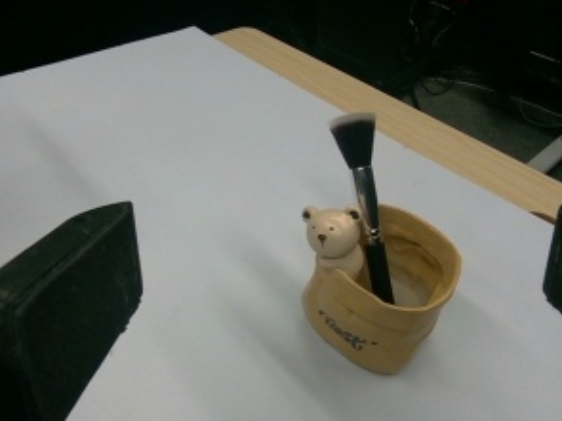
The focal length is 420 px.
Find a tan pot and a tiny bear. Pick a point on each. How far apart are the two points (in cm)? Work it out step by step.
Tan pot: pixel (376, 330), depth ≈ 22.0 cm
Tiny bear: pixel (334, 225), depth ≈ 20.8 cm
Offset in the image plane ≈ 6.1 cm
Depth offset = 22.0 - 20.8 = 1.2 cm
Straight-line distance = sqrt(offset in the image plane^2 + depth offset^2) = sqrt(6.1^2 + 1.2^2) = 6.2 cm
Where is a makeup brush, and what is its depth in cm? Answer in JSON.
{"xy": [351, 126], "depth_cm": 23.4}
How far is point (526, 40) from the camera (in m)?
1.803
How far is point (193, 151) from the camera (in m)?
0.407
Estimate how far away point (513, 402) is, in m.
0.246
